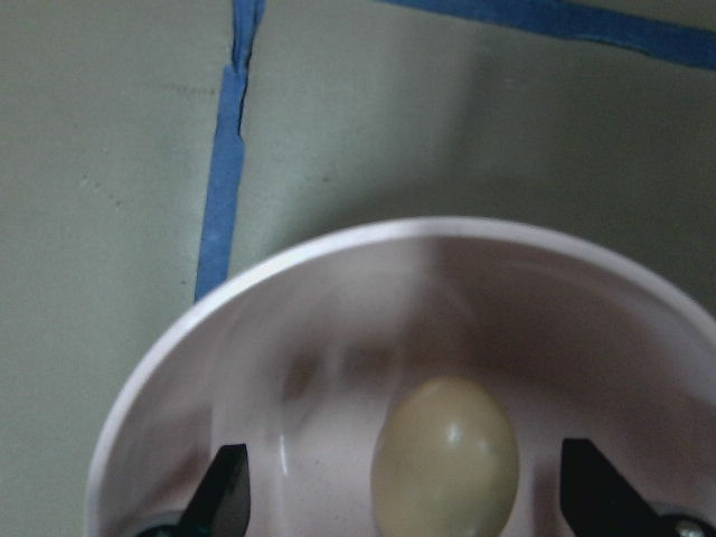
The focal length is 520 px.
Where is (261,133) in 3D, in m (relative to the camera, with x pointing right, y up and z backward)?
(-0.030, 0.042, -0.158)

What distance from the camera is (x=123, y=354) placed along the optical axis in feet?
0.579

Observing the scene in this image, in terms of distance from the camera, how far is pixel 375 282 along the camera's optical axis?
15.0cm

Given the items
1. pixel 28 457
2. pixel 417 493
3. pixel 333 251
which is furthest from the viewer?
pixel 28 457

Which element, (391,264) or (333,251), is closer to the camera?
(333,251)

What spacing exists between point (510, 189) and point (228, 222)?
89 millimetres

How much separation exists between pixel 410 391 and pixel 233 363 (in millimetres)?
60

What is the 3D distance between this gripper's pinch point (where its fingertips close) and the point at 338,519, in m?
0.036

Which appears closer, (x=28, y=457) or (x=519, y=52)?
(x=519, y=52)

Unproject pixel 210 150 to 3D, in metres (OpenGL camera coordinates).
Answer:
(-0.046, 0.037, -0.160)

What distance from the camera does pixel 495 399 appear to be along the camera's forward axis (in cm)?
15.2

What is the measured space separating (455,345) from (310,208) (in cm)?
6.3

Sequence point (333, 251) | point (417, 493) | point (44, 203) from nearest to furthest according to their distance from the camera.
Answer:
point (333, 251) < point (417, 493) < point (44, 203)

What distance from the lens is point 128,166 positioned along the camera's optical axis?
0.162 meters

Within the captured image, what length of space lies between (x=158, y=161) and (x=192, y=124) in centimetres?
1.6

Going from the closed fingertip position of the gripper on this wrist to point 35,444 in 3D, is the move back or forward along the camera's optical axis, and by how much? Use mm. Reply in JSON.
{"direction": "forward", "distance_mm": 25}

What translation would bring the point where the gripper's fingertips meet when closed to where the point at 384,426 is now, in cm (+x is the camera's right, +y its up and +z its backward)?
(-0.5, 1.0, 0.3)

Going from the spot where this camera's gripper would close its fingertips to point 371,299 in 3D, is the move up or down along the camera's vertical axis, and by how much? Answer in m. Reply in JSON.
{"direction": "up", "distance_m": 0.049}

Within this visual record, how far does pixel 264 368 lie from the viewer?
15.4cm

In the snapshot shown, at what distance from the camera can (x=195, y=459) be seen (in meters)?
0.140

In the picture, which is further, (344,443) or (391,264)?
(344,443)

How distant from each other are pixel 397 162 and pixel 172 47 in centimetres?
7.5

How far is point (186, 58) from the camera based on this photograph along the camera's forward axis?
0.154 m

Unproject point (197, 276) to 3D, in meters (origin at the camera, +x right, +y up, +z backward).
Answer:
(-0.053, -0.002, -0.170)

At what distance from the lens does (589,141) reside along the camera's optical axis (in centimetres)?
15.6

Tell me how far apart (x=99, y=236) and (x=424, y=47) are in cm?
11.7

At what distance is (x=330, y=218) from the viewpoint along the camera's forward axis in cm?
16.4
